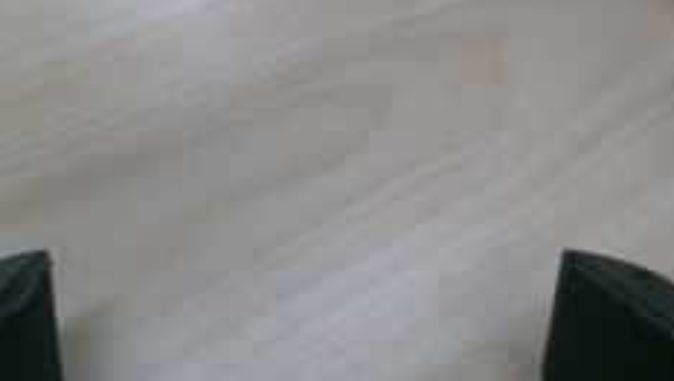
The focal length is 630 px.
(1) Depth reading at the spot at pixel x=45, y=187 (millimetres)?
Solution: ~118 mm
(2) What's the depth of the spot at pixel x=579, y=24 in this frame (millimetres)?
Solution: ~160 mm
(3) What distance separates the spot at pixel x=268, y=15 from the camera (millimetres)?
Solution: ~151 mm
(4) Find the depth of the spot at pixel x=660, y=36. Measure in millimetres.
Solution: ~161 mm
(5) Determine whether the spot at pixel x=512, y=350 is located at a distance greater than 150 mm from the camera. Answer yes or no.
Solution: no
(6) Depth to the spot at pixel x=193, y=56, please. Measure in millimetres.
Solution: ~141 mm
